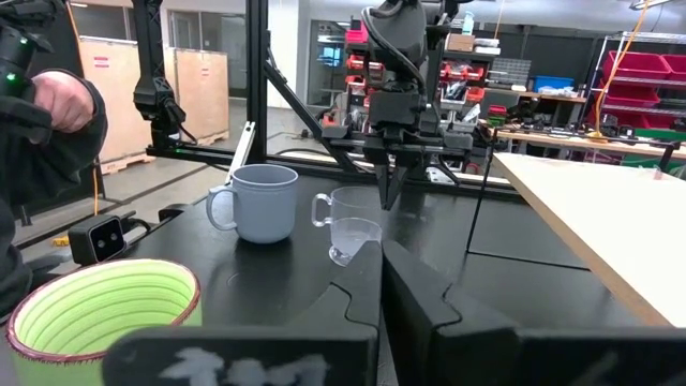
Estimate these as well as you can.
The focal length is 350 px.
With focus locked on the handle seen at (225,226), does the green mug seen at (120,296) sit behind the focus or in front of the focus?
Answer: in front of the focus
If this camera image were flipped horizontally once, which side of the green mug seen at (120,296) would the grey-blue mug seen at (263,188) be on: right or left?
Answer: left
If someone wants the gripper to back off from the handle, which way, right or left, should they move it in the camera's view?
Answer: right
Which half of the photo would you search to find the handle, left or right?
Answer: left
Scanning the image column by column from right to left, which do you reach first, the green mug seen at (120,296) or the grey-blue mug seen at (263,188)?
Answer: the grey-blue mug
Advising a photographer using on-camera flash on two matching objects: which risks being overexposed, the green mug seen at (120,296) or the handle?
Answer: the green mug
